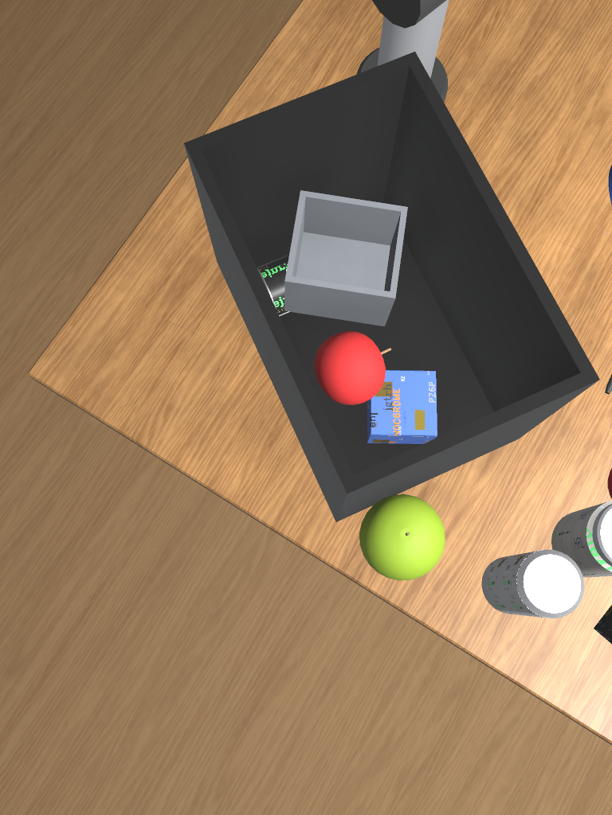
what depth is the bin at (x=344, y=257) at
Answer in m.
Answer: 0.746 m
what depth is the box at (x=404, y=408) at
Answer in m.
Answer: 0.722 m
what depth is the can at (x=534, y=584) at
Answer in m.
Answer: 0.599 m
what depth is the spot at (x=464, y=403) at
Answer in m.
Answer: 0.768 m
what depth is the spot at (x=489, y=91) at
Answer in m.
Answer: 0.856 m
